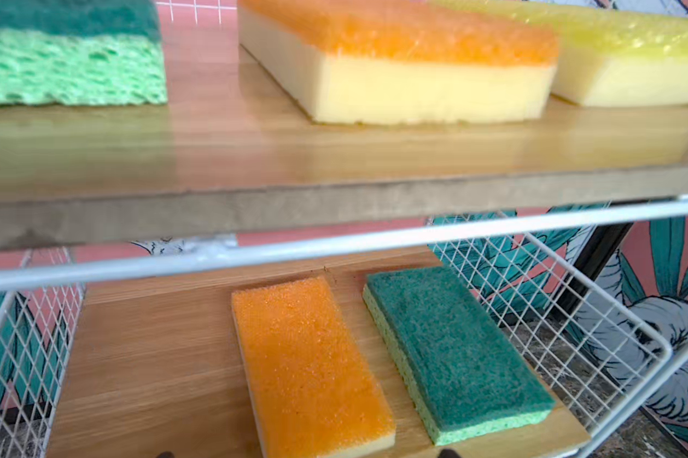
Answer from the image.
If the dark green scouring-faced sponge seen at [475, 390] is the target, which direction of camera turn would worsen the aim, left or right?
left

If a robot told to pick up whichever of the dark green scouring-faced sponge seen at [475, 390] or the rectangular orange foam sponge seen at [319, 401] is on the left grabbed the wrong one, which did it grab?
the dark green scouring-faced sponge

